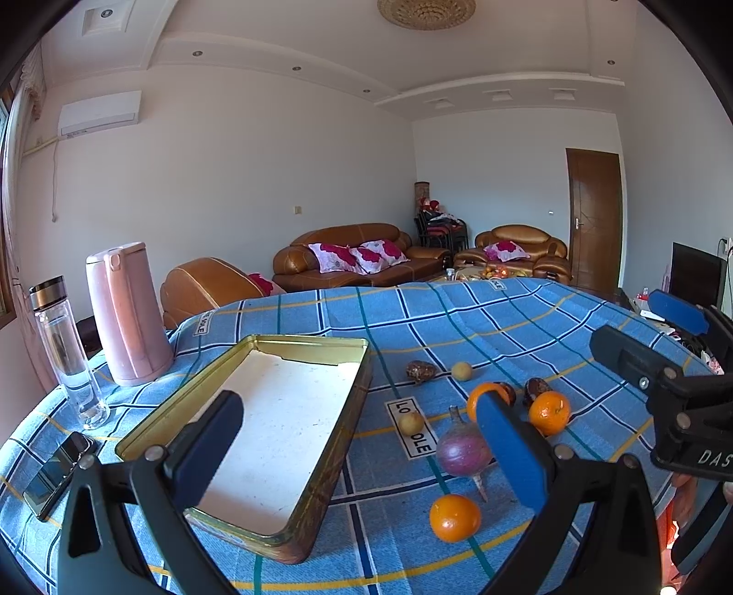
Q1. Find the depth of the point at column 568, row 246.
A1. ~123.9 in.

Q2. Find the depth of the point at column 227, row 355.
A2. ~14.2 in.

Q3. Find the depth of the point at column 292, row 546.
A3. ~5.0 in.

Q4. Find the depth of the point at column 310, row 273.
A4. ~99.7 in.

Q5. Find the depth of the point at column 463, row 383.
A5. ~13.3 in.

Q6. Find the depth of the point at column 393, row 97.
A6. ~124.8 in.

